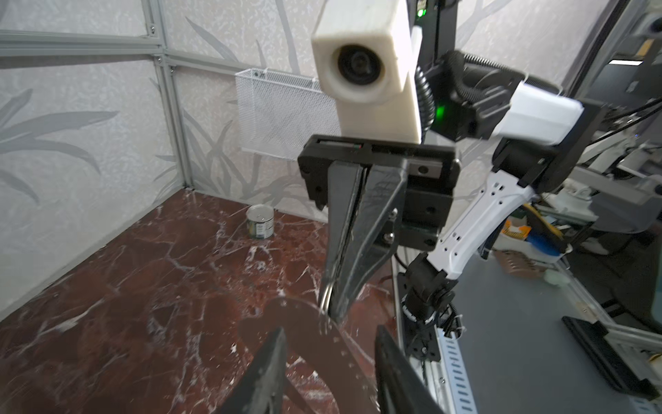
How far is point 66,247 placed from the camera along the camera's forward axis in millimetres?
515

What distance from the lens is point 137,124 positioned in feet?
2.057

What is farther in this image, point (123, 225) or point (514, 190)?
point (123, 225)

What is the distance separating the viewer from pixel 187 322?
44.9 centimetres

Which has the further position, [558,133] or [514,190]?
[514,190]

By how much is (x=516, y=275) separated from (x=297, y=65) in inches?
33.39

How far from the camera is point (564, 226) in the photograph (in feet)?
3.195

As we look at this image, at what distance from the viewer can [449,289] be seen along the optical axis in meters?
0.445

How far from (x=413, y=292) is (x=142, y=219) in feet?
2.380

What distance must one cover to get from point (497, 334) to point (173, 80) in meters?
1.051

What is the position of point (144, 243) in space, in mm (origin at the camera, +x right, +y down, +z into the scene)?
(-463, 86, 580)

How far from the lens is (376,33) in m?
0.080

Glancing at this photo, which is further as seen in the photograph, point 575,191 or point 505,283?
point 575,191

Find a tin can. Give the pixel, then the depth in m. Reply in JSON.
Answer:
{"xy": [260, 222], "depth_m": 0.621}

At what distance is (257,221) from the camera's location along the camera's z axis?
61.9 centimetres

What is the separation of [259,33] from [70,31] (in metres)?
0.365

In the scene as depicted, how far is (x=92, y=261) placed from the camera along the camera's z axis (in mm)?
517

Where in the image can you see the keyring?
(322, 344)

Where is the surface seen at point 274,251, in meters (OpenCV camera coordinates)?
(-0.149, 0.114, 0.622)
